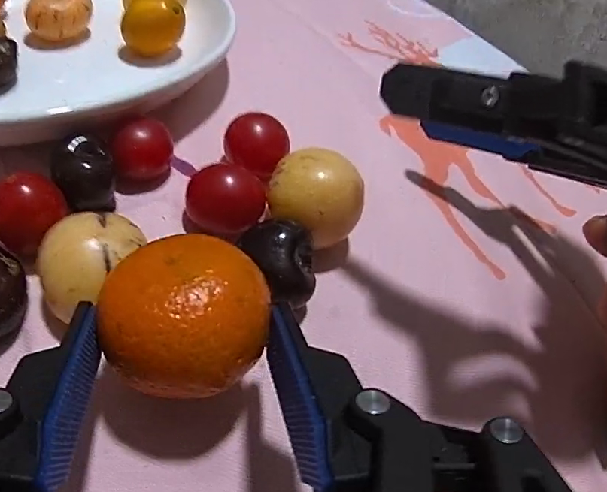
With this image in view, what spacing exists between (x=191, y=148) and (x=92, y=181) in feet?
0.208

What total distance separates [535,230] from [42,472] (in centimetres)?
26.6

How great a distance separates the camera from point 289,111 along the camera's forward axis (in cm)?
25.8

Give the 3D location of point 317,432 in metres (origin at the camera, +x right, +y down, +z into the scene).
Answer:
(0.004, 0.032, 0.075)

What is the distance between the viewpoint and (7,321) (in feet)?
0.398

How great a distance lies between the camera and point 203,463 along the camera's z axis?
12.6 centimetres

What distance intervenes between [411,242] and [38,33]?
0.240 m

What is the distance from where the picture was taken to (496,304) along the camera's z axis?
202 millimetres

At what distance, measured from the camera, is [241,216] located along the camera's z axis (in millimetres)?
172

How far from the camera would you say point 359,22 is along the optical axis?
1.251ft

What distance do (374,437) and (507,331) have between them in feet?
0.470

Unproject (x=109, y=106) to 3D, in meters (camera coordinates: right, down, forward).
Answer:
(-0.075, -0.055, 0.164)

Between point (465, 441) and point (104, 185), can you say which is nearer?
point (465, 441)

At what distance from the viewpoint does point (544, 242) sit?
0.804 feet

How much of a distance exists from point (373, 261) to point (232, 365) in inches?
4.22

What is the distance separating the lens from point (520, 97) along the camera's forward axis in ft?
0.398

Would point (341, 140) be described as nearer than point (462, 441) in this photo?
No

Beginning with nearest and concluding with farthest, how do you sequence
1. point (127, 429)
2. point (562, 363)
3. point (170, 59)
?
1. point (127, 429)
2. point (562, 363)
3. point (170, 59)

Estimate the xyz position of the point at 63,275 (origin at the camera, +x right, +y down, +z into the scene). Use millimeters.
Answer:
(-69, 10, 122)

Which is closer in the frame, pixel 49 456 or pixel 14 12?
pixel 49 456

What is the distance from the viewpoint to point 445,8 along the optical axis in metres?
1.498

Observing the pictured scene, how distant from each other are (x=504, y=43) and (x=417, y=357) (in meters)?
1.552

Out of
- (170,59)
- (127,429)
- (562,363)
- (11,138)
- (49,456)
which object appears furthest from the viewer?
(170,59)
